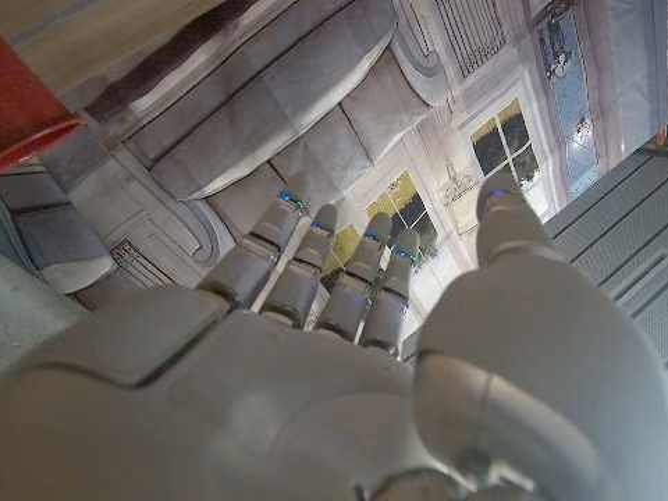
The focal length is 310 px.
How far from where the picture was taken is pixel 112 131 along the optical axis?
613mm

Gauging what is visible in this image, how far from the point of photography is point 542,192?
34.49 inches

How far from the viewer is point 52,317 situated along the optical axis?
700 millimetres

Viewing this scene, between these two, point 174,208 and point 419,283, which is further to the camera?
point 419,283

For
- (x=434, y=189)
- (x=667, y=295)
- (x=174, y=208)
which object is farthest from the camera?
(x=667, y=295)

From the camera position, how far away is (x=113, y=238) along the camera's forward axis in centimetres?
66.8

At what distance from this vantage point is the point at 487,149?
786 mm

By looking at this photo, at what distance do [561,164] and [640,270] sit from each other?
95.7 cm

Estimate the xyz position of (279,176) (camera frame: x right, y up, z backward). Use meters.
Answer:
(-0.111, 0.146, -0.691)

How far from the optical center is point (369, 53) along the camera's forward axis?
0.648m

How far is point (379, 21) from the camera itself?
24.90 inches

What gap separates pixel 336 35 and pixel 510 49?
0.434 m

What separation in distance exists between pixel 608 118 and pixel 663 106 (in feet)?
0.830

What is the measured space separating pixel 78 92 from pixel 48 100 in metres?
0.344

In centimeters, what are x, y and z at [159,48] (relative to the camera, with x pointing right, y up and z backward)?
(-28.8, 31.5, -58.5)

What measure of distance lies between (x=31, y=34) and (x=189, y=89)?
0.285m

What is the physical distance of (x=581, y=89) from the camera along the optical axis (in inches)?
31.04

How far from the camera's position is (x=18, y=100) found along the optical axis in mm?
290

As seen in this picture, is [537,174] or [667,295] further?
[667,295]

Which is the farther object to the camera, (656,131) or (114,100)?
(656,131)

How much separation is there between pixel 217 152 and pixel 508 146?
2.360 ft

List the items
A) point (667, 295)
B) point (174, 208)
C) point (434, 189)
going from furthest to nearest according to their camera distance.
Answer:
point (667, 295), point (434, 189), point (174, 208)

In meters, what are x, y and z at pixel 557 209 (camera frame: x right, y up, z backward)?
(0.729, 0.124, -0.916)
